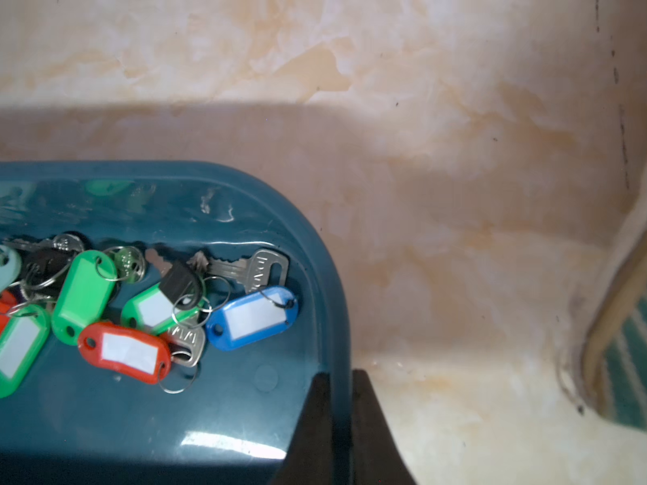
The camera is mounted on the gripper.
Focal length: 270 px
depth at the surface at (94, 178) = 90 mm
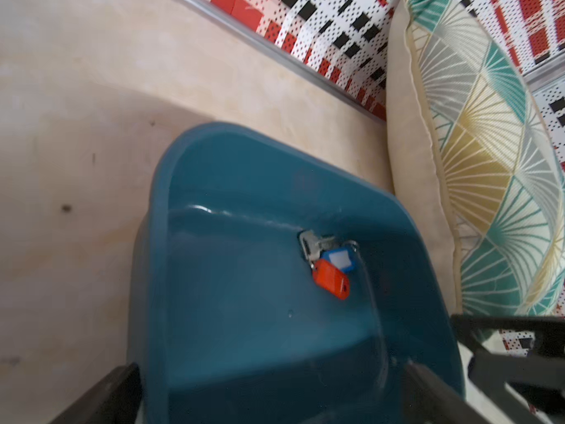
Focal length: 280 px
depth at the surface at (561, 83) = 579 mm
